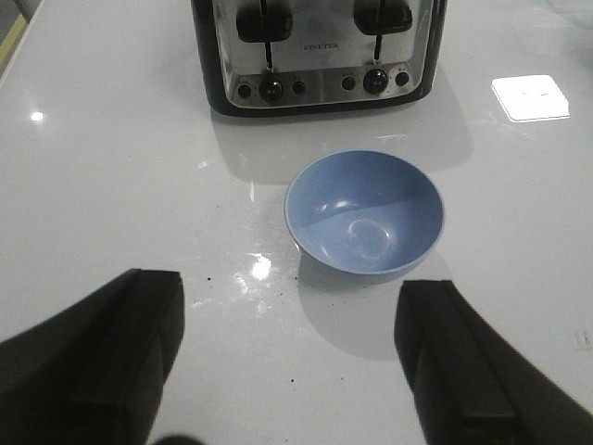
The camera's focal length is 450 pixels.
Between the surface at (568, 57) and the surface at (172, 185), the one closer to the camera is the surface at (172, 185).
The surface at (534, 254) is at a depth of 16.4 inches.
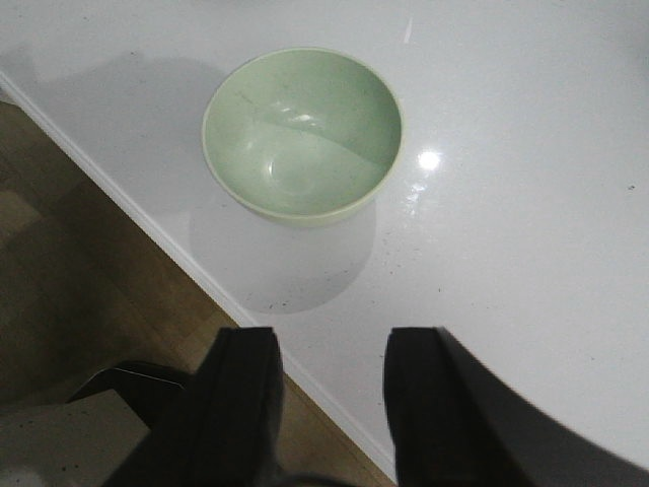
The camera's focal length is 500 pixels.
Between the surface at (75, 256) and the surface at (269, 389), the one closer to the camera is the surface at (269, 389).
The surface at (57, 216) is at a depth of 48.8 inches.
